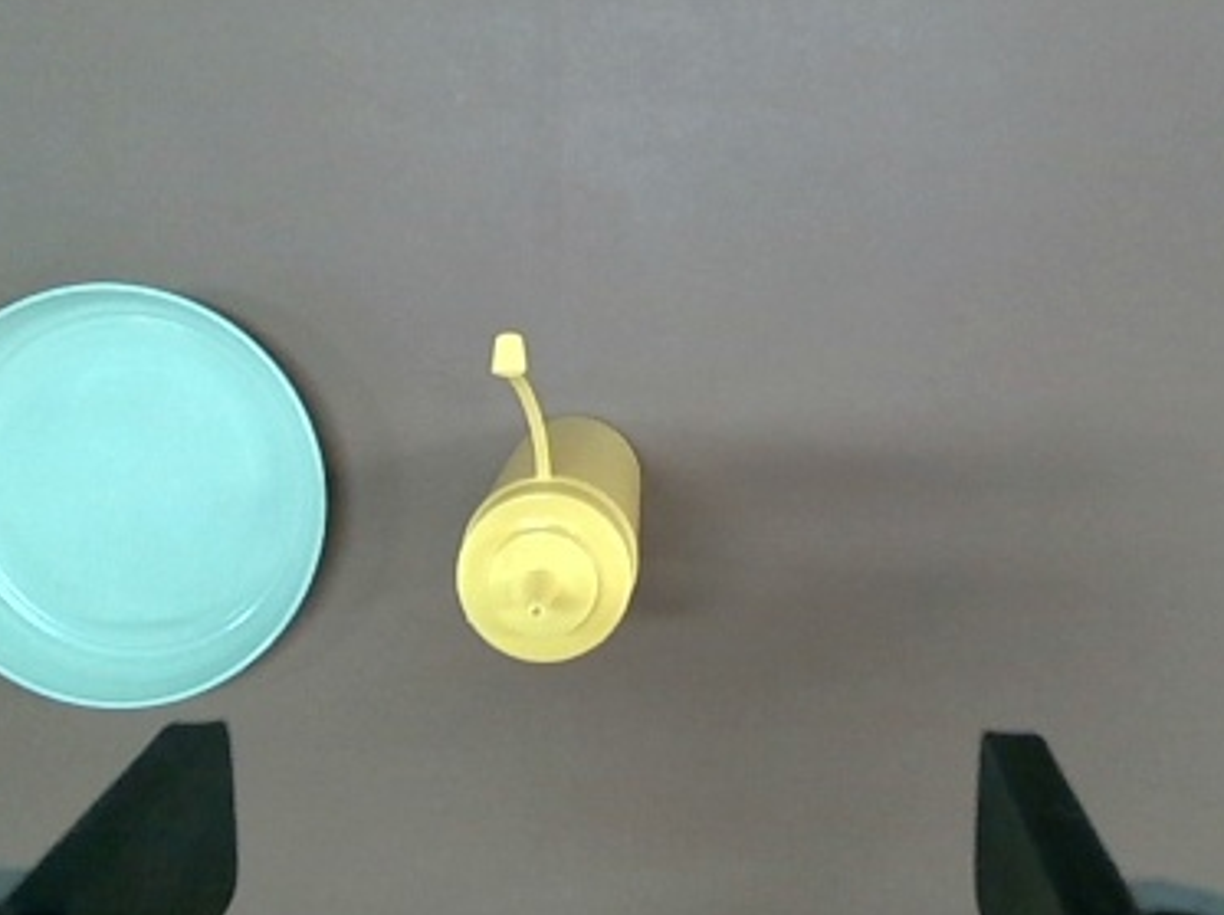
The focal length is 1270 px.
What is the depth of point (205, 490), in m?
0.596
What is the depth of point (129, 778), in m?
0.133
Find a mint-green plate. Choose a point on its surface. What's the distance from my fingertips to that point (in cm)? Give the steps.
Where the fingertips would meet: at (617, 763), depth ≈ 16.4 cm
Mint-green plate: at (113, 483), depth ≈ 59.6 cm
Forward = object depth - fingertip depth = 59.6 - 16.4 = 43.2 cm
Right of the fingertips ≈ -26.7 cm
Down from the fingertips ≈ 2.7 cm
Distance = √(forward² + right² + down²) = √(43.2² + (-26.7)² + 2.7²) = 50.9 cm
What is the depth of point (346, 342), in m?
0.601
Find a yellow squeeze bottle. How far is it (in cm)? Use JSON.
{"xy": [549, 542], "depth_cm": 43.4}
